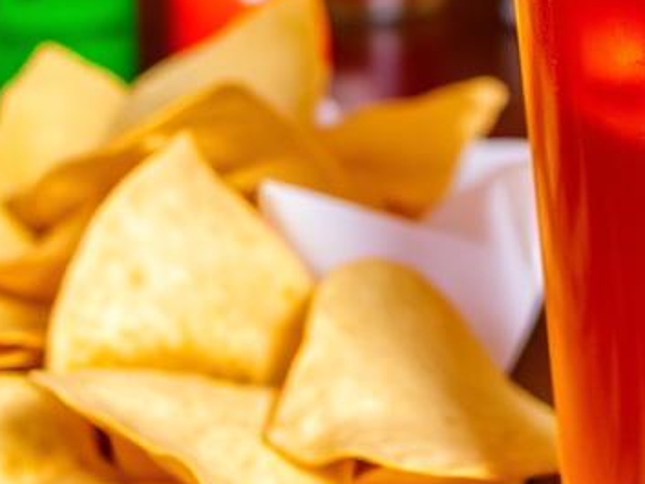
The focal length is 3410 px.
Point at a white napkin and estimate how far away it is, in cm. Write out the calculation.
Location: (441, 243)
Edge pixels: (262, 205), (541, 262)
Size in the image = √((541 − 262)² + (262 − 205)²) = 285 px
Actual size ≈ 4.8 cm
Depth = focal length × actual size ÷ size in the image = 3410 × 4.8 ÷ 285 = 57.4 cm
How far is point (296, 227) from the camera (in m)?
0.579
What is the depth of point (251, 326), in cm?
56.0
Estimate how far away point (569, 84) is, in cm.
50.6
